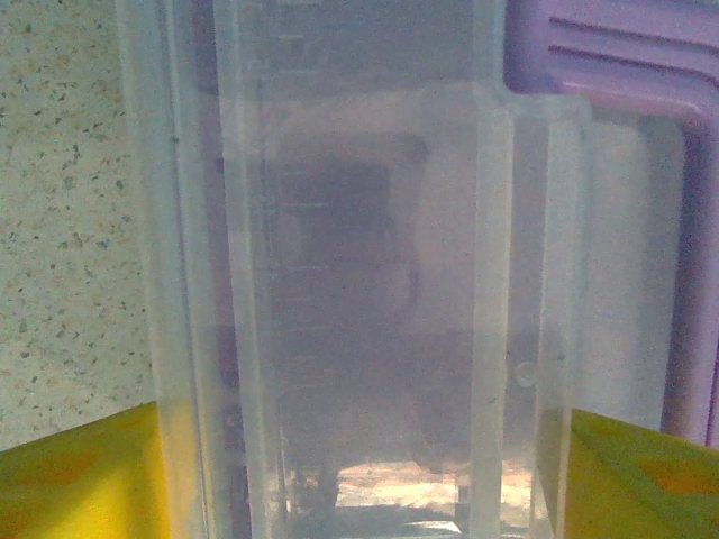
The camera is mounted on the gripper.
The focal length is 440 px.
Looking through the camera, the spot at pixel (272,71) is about 7.1 inches away.
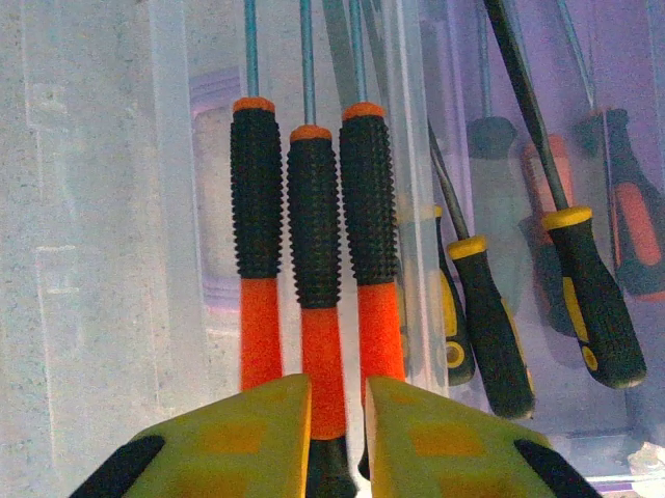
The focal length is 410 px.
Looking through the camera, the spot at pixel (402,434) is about 2.6 inches away.
